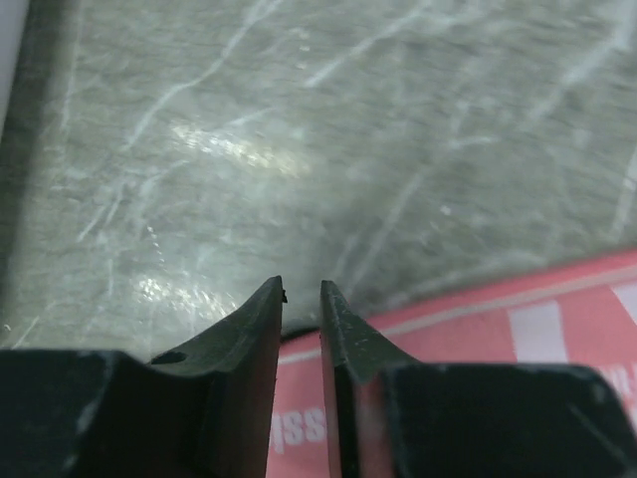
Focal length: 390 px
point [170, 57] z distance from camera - 20.4 centimetres.
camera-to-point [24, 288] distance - 21.2 centimetres.
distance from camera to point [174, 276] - 21.5 centimetres.
